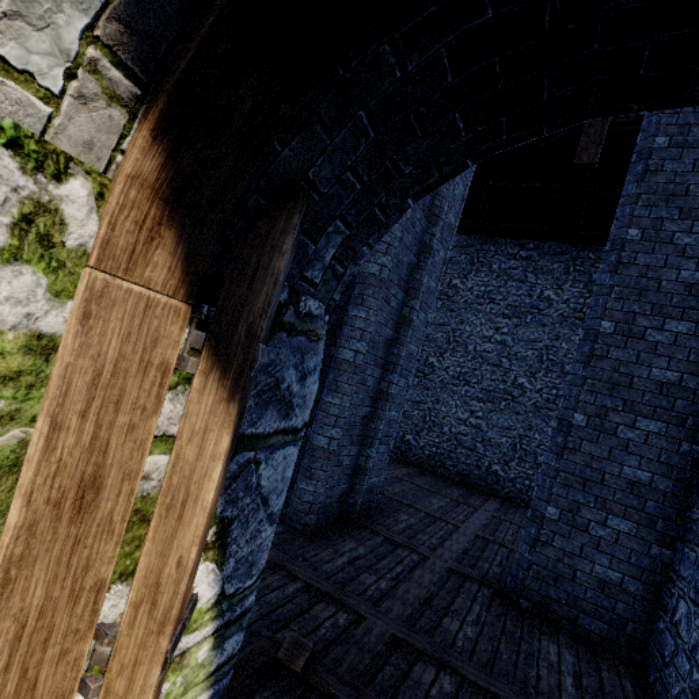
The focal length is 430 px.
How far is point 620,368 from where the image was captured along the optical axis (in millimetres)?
6902

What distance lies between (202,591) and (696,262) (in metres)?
7.85

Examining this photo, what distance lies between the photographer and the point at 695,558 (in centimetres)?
542

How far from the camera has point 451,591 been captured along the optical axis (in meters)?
6.51

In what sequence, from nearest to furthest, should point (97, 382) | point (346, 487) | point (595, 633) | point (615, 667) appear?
point (97, 382)
point (615, 667)
point (595, 633)
point (346, 487)

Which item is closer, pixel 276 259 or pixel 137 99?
pixel 137 99

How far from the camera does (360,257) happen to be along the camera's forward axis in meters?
2.43

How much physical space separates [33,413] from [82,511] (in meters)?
0.39

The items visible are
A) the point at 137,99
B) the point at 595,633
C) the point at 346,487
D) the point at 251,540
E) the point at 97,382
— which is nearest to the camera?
the point at 137,99

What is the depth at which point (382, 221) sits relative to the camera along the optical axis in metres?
2.33

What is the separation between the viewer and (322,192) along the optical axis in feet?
6.22

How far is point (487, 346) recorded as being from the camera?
58.4 feet

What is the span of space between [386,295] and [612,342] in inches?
140

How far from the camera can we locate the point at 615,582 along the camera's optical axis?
21.0 feet

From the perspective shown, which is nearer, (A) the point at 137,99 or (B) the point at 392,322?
(A) the point at 137,99

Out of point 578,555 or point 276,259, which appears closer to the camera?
point 276,259

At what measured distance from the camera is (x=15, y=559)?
3.78 ft

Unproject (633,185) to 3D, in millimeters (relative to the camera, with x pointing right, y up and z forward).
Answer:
(4479, 2601, 7403)

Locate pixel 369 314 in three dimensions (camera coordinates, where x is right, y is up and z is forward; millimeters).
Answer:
(310, 579, 7325)

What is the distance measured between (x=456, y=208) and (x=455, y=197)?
320 mm

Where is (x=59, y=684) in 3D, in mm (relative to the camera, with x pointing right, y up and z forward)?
(-992, -1144, 1365)

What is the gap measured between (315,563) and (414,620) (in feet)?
4.83

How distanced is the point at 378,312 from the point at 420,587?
428 centimetres
